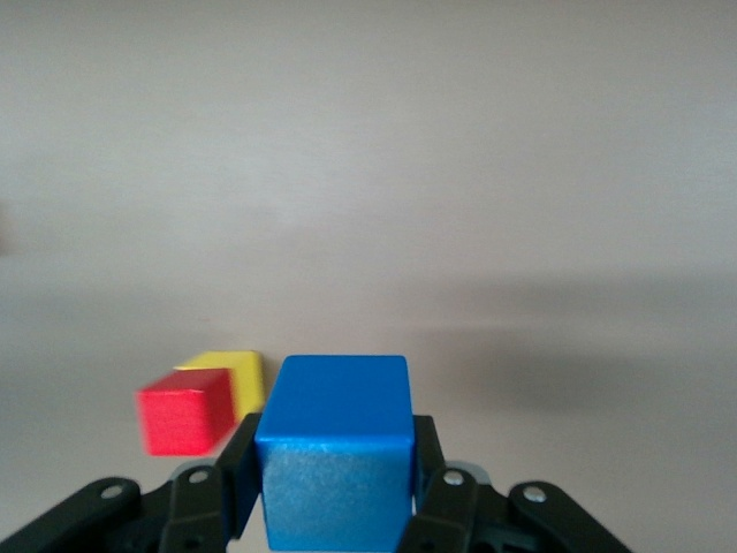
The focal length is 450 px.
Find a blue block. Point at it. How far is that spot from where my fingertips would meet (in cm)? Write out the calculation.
Where the fingertips would meet: pixel (342, 440), depth ~ 16.4 cm
Blue block: pixel (335, 442), depth ~ 13.2 cm
Ahead = object depth - fingertip depth = 13.2 - 16.4 = -3.2 cm
Right of the fingertips ~ 0.0 cm
Down from the fingertips ~ -1.1 cm
Total distance = sqrt(ahead**2 + right**2 + down**2) = sqrt((-3.2)**2 + 0.0**2 + (-1.1)**2) = 3.4 cm
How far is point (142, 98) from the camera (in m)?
0.379
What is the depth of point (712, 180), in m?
0.328
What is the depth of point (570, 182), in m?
0.342
